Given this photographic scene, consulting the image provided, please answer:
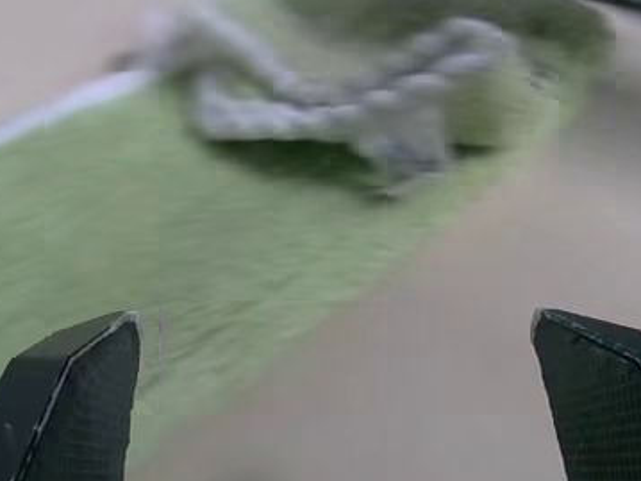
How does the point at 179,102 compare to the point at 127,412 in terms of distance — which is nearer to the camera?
the point at 127,412

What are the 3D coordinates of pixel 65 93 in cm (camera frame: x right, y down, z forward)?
(-8.3, -4.8, 22.5)

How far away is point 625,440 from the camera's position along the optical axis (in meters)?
0.079

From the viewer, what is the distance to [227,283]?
0.171 metres

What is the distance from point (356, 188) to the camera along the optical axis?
203 mm

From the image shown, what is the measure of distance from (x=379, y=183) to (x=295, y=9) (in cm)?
6.3

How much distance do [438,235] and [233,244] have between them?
0.059 meters

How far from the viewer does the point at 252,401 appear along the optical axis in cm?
14.7

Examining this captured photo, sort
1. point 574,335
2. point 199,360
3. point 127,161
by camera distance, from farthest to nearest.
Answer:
point 127,161, point 199,360, point 574,335

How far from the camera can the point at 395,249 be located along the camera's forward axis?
0.192 metres

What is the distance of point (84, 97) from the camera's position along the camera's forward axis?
220 mm

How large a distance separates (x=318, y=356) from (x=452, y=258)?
54 mm

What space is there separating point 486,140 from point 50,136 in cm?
12.6

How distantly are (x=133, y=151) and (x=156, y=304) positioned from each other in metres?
0.060

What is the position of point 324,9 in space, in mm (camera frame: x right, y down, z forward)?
(1, -71, 220)

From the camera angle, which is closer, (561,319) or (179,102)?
(561,319)

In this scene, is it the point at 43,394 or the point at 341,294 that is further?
the point at 341,294

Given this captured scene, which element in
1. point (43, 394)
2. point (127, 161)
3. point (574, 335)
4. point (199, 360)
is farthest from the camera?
point (127, 161)

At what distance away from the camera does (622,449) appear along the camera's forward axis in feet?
0.262

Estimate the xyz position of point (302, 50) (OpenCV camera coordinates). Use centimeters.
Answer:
(-0.6, -5.6, 21.2)

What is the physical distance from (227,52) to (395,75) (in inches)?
2.10

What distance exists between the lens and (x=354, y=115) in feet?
0.627

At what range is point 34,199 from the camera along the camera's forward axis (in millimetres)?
183
